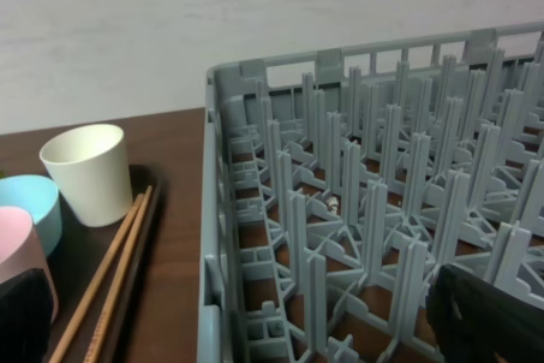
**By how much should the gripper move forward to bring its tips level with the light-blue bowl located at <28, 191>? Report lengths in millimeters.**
Approximately 265 mm.

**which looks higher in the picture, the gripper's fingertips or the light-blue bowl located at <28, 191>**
The light-blue bowl located at <28, 191>.

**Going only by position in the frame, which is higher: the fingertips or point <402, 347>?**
The fingertips.

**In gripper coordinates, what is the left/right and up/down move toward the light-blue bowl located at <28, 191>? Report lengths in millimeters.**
Left by 207 mm and down by 119 mm.

